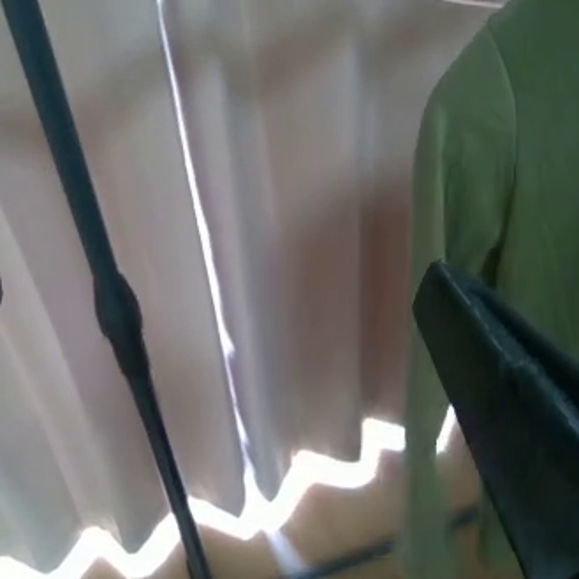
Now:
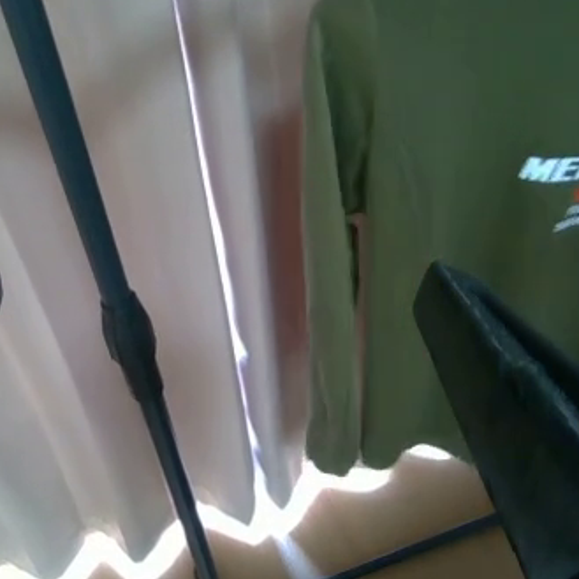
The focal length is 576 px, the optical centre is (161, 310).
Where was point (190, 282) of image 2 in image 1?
[180, 280]
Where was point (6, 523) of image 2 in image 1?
[6, 514]
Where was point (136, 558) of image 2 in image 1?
[131, 550]
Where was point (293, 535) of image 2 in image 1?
[283, 530]
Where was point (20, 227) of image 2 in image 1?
[22, 228]
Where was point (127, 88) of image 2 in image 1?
[120, 101]
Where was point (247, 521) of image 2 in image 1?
[238, 515]
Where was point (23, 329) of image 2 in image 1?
[24, 324]
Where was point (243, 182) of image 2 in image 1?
[227, 186]
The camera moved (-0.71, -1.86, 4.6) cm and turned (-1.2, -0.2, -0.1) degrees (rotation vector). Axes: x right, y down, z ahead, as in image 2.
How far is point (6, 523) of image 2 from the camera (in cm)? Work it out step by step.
In image 1: (6, 514)
Lens distortion: small
With the camera's turn undone = (6, 514) rotated by (1.2, 0.2, 0.1) degrees = (9, 500)
Disparity in y = 500 - 523 = -23 px
Pixels from centre = 500 - 310 = 190 px
Depth = (focal length · move down - pixels from centre · move ahead) / disparity = (576 · (-1.86) - 190 · 4.6) / (-23) = (-1071.36 - 874) / (-23) = -1945.36 / (-23) = 84.6 cm
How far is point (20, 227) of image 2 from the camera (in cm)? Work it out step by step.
In image 1: (22, 228)
Lens distortion: small
With the camera's turn undone = (22, 228) rotated by (1.2, 0.2, 0.1) degrees = (24, 215)
Disparity in y = 215 - 227 = -12 px
Pixels from centre = 215 - 310 = -95 px
Depth = (focal length · move down - pixels from centre · move ahead) / disparity = (576 · (-1.86) - (-95) · 4.6) / (-12) = (-1071.36 - (-437)) / (-12) = -634.36 / (-12) = 52.9 cm
